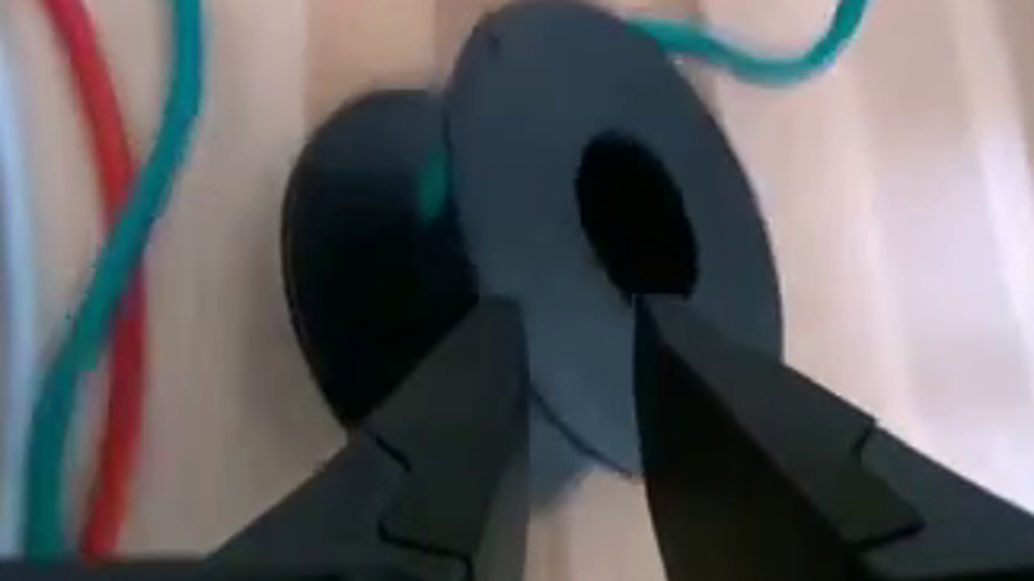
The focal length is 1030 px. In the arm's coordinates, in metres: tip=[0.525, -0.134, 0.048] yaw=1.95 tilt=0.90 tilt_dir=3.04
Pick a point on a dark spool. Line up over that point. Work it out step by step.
Dark spool: pixel (531, 145)
Where the gripper would land: (541, 356)
Offset right in the picture ≈ 0.000 m
Offset up in the picture ≈ 0.026 m
Picture right, in the arm's axes = (cos(yaw), sin(yaw)) = (cos(1.95), sin(1.95)) = (-0.370, 0.929)
Picture up, in the arm's axes = (-sin(yaw), cos(yaw)) = (-0.929, -0.370)
Move = offset right × picture right + offset up × picture up = 0.000 × (-0.370, 0.929) + 0.026 × (-0.929, -0.370) = (-0.024, -0.010) m
Goal = tip + move = (0.525, -0.134) + (-0.024, -0.010) = (0.501, -0.144) m
Length of the move = √((-0.024)² + (-0.010)²) = 0.026 m
Lined up before the move (within 0.02 m)? 0.026 ≥ 0.02, so no
